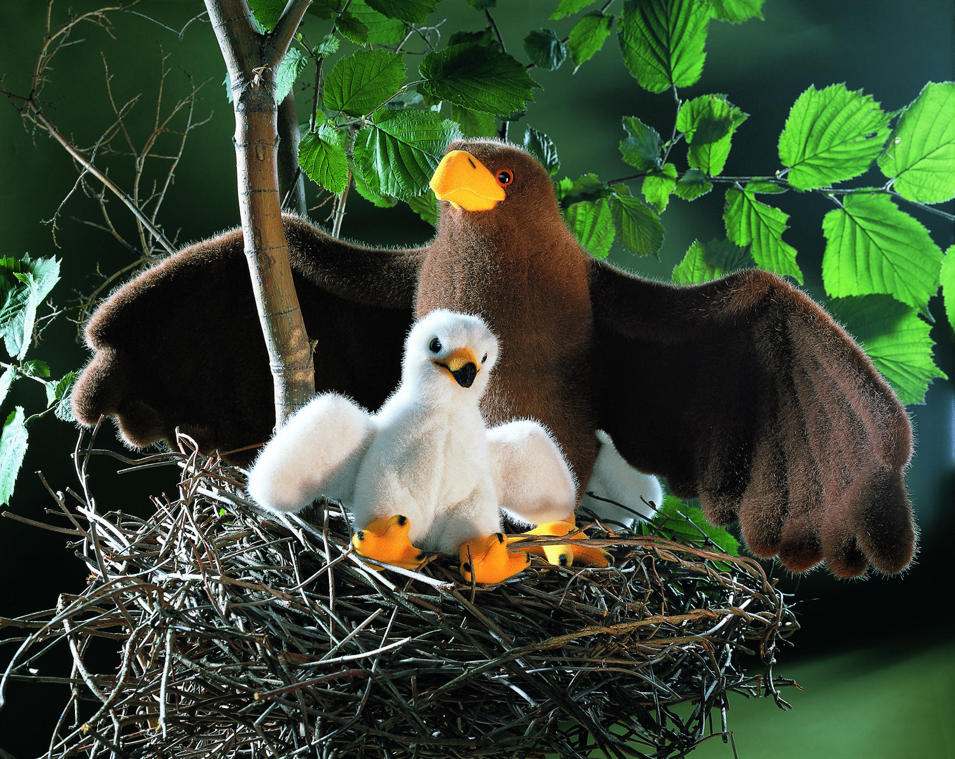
**Question:** Estimate the actual length of the brown eagle plush toy at [559, 364]. Give it in m.
**Answer:** Somewhere around 0.498 m.

**Question:** Can you tell how far the brown eagle plush toy at [559, 364] is from the camera? Give it in m.
**Answer:** Estimated at 0.508 m.

